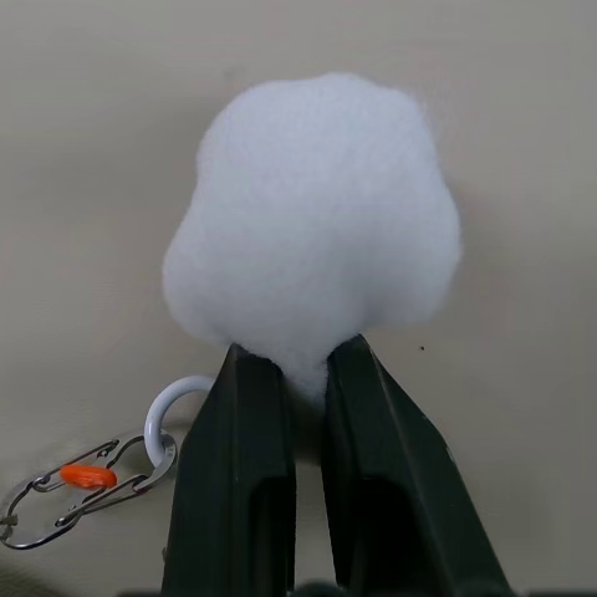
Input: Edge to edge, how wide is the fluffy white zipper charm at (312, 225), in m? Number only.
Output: 0.043
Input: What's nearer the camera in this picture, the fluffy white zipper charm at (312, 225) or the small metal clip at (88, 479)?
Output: fluffy white zipper charm
